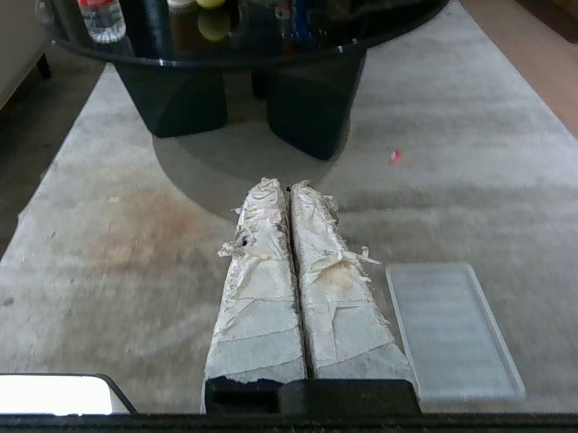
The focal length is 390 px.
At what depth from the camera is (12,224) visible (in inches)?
36.97

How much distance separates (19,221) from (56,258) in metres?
0.192

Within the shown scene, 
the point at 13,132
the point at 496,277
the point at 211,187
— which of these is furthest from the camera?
the point at 13,132

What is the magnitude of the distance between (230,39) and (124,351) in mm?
612

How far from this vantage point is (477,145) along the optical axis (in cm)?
113.5

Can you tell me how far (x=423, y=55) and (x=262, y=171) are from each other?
864 millimetres

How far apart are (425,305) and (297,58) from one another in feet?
1.748

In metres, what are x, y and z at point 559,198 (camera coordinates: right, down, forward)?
(0.651, -0.043, 0.998)

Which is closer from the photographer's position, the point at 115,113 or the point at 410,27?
the point at 410,27

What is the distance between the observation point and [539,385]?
701 mm

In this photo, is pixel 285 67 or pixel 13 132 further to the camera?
pixel 13 132

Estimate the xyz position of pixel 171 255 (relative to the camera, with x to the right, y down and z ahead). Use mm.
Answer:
(-274, 90, 875)

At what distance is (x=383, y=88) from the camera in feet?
4.391

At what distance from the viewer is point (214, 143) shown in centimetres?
115.2

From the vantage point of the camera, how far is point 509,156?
3.637ft

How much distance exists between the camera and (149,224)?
937mm

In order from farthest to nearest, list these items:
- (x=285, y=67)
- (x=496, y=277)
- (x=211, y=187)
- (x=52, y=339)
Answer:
(x=211, y=187) > (x=496, y=277) > (x=52, y=339) > (x=285, y=67)

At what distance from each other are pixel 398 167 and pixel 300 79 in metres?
0.355

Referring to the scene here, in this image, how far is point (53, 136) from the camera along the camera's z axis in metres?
1.182

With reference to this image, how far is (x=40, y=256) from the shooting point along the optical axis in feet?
2.852

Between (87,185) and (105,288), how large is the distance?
1.197 ft

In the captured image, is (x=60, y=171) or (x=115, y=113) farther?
(x=115, y=113)

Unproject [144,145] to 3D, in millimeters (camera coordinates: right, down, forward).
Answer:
(-442, -216, 1142)
